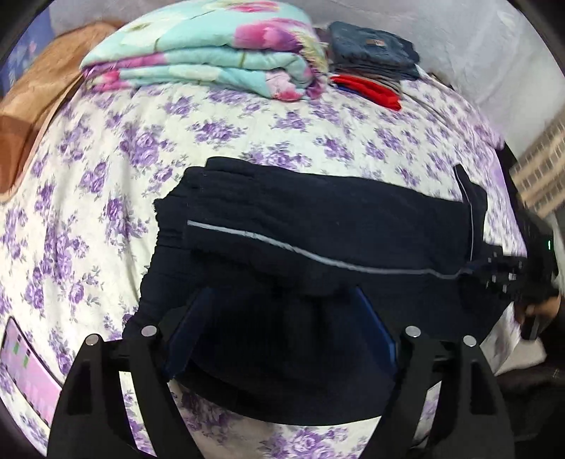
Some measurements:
Query: Compute the depth of the spot at 332,275 in camera coordinates. Reply in plain English.
Result: Its depth is about 0.164 m.
Query: I want to know how far the spot at 122,380 is from the camera. Reply in plain English.
Result: I'd say 0.107 m.
Query: Is the gap between the camera and the spot at 283,130 smaller than 0.4 m? Yes or no?
Result: Yes.
Query: please estimate depth for the pants located at 318,219
Reply in plain English.
Result: Roughly 0.183 m.
Query: Is the spot at 266,358 located more distant from the camera compared to the spot at 319,217? Yes or no?
Result: No.
Query: Is the distance from the camera to the spot at 276,129 greater than the distance to the bed located at 106,170? Yes or no?
Result: Yes.
